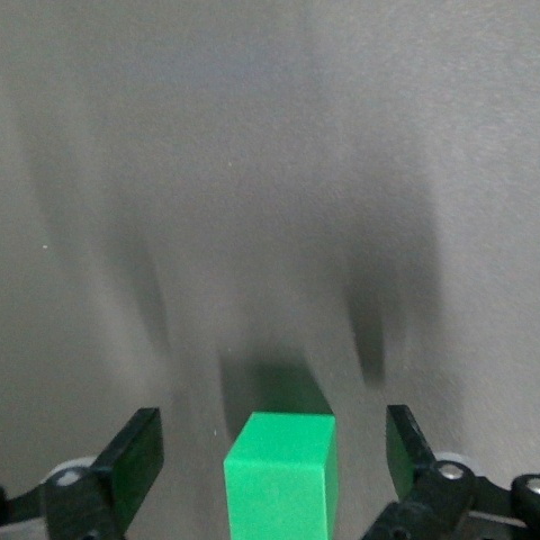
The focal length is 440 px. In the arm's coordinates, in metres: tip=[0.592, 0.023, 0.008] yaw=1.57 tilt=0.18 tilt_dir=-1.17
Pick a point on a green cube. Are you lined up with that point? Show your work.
Green cube: pixel (280, 464)
Spot straight below the gripper: (275, 439)
Offset right in the image ≈ 0.006 m
Offset up in the image ≈ 0.002 m
Image right, in the arm's axes = (cos(yaw), sin(yaw)) = (cos(1.57), sin(1.57)) = (0.001, 1.000)
Image up, in the arm's axes = (-sin(yaw), cos(yaw)) = (-1.000, 0.001)
Move = offset right * image right + offset up * image up = 0.006 * (0.001, 1.000) + 0.002 * (-1.000, 0.001) = (-0.002, 0.006) m
New position = tip + move = (0.592, 0.023) + (-0.002, 0.006) = (0.590, 0.029) m
Length of the move = sqrt((-0.002)^2 + 0.006^2) = 0.006 m
Lined up (within 0.02 m)? 0.006 < 0.02, so yes
